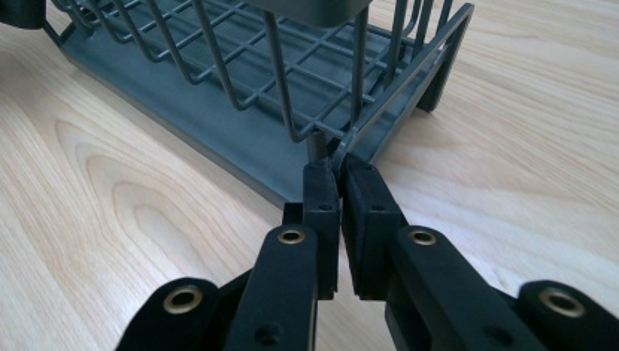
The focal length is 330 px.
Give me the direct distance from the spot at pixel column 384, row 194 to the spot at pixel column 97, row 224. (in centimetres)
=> Roughly 15.0 centimetres in a straight line.
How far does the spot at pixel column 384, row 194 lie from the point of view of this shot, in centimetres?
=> 8.0 centimetres from the camera.
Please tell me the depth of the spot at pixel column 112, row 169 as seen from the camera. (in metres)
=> 0.179 metres or so.
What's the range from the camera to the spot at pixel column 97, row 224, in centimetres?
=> I'd say 16.2 centimetres.
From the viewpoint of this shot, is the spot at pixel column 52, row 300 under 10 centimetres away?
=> nope
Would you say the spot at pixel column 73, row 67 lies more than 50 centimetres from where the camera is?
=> nope
